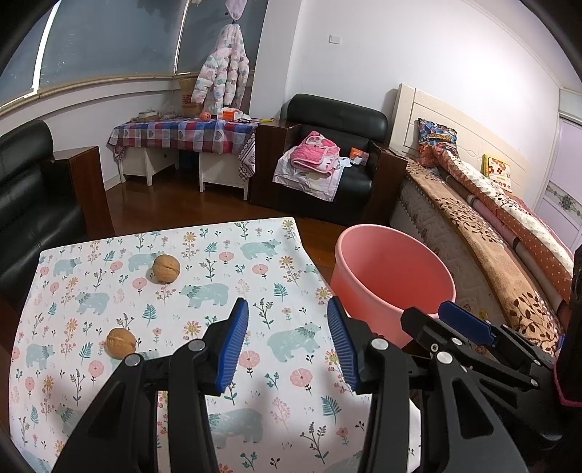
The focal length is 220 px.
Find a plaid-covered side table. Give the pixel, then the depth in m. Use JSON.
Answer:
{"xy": [186, 135], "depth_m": 1.255}

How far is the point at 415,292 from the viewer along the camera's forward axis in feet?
1.329

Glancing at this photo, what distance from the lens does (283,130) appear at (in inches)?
46.02

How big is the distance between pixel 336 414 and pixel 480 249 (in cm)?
67.0

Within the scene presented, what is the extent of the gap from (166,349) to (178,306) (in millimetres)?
61

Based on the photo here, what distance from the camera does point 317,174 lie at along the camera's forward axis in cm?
122.6

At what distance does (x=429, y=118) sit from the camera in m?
1.361

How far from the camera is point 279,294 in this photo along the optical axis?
0.299 m

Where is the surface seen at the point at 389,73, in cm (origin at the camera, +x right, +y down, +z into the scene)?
(84.9, -147.6, 133.5)

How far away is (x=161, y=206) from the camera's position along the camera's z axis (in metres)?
1.363

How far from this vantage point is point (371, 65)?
1.333 metres

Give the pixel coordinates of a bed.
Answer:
[488, 229]

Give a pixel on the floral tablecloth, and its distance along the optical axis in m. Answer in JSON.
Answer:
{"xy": [204, 255], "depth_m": 0.334}

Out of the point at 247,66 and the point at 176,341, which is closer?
the point at 176,341

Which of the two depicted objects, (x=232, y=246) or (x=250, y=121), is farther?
(x=250, y=121)

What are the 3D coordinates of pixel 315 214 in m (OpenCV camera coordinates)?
(0.169, -0.209, 1.419)

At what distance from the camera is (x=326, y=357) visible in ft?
0.759

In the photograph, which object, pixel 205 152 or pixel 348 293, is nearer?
pixel 348 293

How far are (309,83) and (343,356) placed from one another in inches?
80.43

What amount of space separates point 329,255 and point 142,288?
1.016 m

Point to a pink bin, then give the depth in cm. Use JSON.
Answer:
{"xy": [393, 269], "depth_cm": 44.6}
